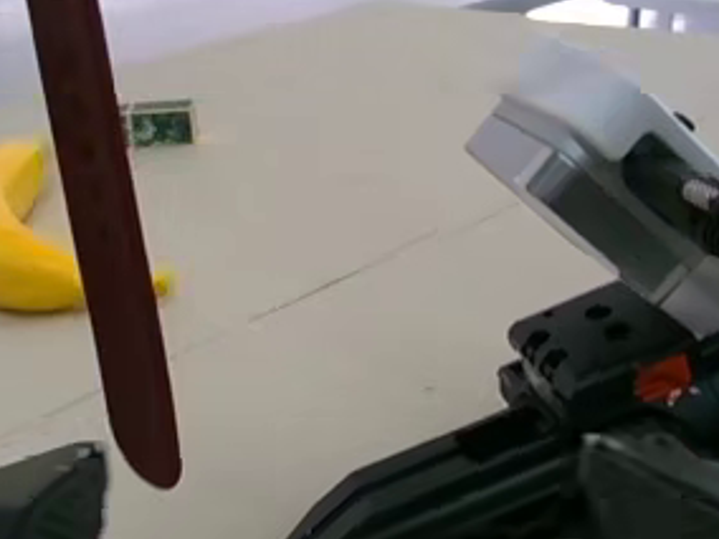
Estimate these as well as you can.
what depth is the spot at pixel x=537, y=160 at Approximately 8.2 in.
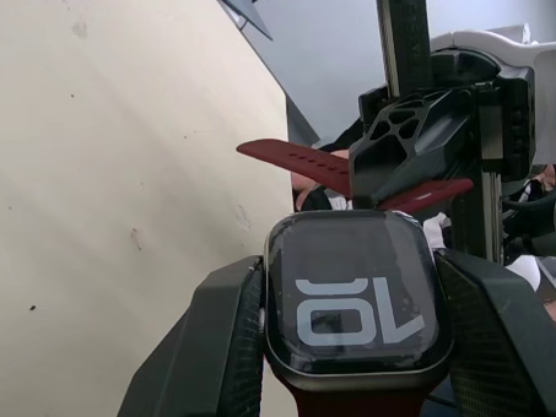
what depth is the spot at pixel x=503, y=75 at Approximately 6.2 in.
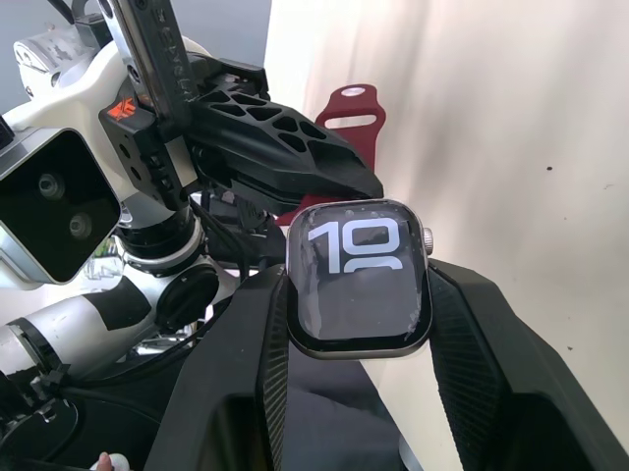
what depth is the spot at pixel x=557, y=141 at Approximately 5.2 in.
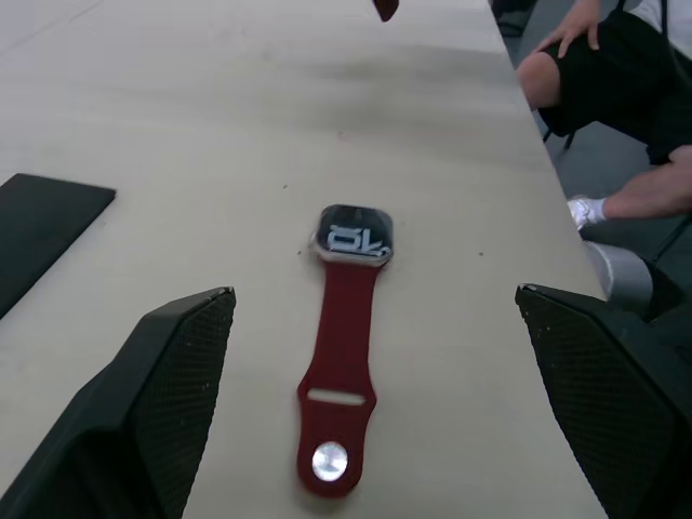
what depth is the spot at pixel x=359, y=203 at Approximately 9.3 in.
